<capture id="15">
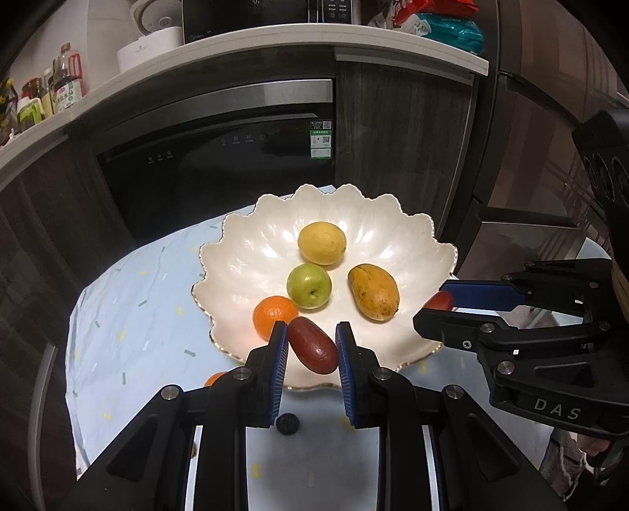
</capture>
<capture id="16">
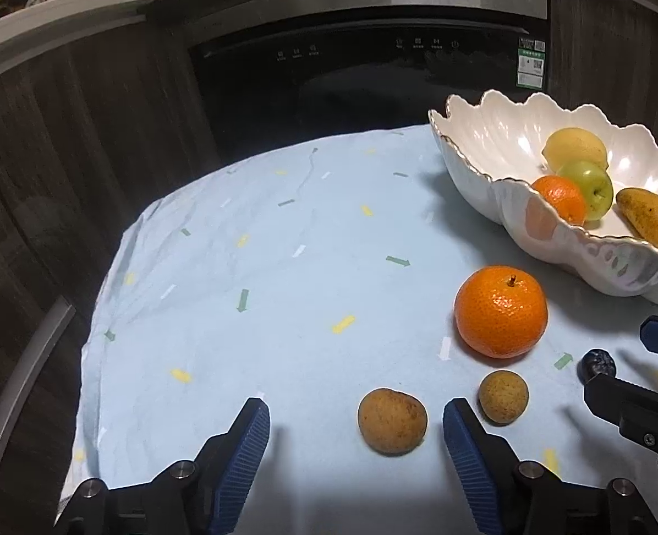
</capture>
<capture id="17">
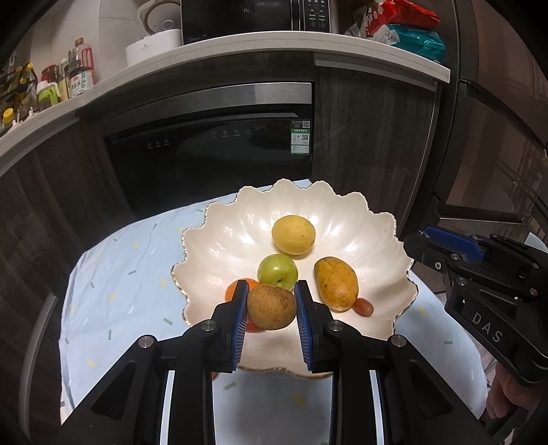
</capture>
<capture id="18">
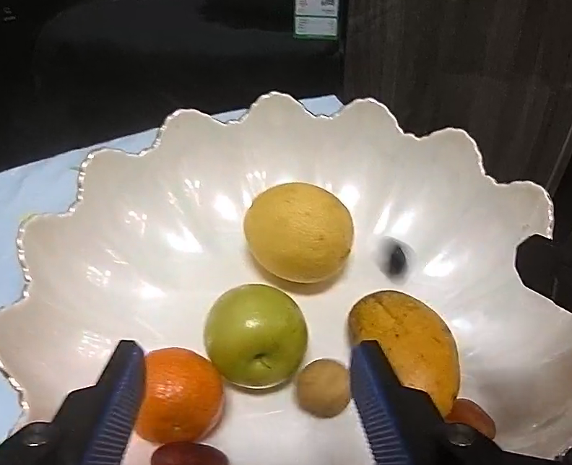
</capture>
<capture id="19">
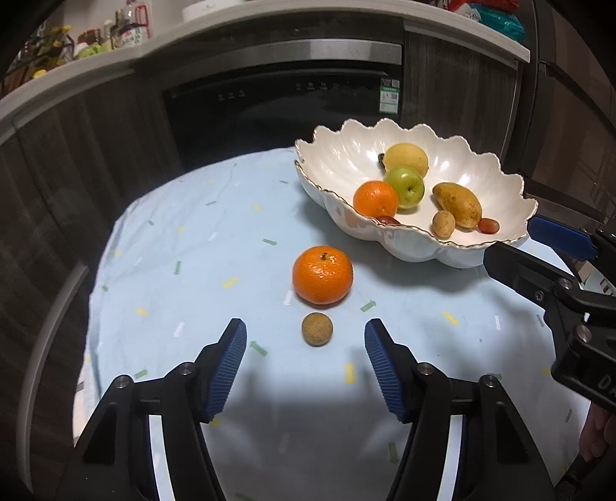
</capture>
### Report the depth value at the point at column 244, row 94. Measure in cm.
43.7cm

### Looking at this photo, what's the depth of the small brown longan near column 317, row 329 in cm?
15.2cm

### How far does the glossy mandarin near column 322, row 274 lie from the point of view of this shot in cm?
16.4cm

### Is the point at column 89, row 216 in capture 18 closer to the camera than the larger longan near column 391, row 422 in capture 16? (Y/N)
N

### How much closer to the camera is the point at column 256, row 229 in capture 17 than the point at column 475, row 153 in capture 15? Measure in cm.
10.8cm

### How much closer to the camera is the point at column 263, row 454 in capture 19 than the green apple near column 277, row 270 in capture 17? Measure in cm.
12.3cm

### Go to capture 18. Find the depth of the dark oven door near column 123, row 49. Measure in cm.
42.4cm

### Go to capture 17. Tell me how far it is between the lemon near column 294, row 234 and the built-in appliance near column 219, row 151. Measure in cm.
33.1cm

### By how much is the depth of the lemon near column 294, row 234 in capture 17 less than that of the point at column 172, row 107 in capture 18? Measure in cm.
21.4cm

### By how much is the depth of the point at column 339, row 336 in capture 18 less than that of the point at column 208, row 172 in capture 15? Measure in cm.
24.6cm

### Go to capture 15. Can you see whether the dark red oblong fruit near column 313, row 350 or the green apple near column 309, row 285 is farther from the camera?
the green apple

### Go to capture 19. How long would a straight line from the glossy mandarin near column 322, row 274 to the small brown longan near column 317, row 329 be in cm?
3.8cm

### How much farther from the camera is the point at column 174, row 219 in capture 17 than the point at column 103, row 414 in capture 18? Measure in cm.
30.4cm

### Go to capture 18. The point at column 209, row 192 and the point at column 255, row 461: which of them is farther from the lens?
the point at column 209, row 192

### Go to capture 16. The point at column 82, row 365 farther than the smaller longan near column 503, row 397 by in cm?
5.8cm

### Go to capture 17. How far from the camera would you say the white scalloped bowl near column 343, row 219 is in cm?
31.2cm

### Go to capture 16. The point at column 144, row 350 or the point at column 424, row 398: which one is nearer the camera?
the point at column 424, row 398

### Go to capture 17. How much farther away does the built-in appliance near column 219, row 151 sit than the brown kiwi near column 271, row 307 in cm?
37.9cm

